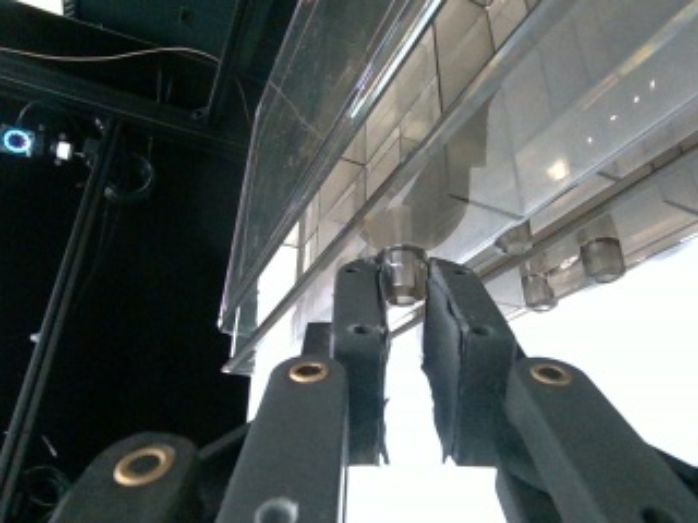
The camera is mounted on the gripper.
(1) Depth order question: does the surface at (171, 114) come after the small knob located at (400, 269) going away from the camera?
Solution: yep
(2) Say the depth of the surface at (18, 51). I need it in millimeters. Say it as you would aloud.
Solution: one thousand two hundred fourteen millimetres
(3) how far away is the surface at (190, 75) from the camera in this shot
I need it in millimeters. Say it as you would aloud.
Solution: one thousand three hundred fifty-four millimetres
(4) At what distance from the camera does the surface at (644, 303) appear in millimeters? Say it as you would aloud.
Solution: one hundred forty-two millimetres
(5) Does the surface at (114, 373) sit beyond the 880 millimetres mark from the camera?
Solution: yep
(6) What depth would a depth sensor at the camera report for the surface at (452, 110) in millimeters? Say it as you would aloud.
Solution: seventy-four millimetres
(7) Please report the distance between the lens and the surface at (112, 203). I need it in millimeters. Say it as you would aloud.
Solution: one thousand two hundred seventy-seven millimetres
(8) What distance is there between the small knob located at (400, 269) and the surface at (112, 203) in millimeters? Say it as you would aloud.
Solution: one thousand three hundred sixty-one millimetres
